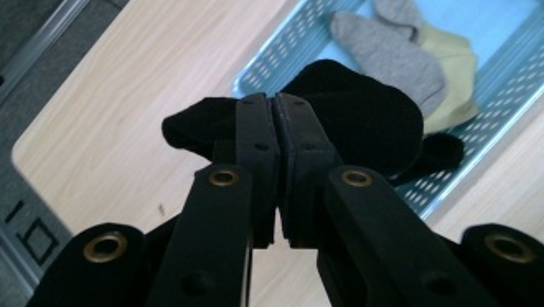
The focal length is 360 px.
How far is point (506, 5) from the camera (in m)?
0.38
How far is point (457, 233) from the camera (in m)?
0.38
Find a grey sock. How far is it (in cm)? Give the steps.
Pixel: (394, 61)
Edge pixels: (333, 18), (442, 96)
Size in the image = sqrt((442 - 333)**2 + (96 - 18)**2) = 134 px
True size ~ 13.7 cm
Depth = focal length * true size / size in the image = 360 * 13.7 / 134 = 36.8 cm
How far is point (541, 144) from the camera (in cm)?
36.7
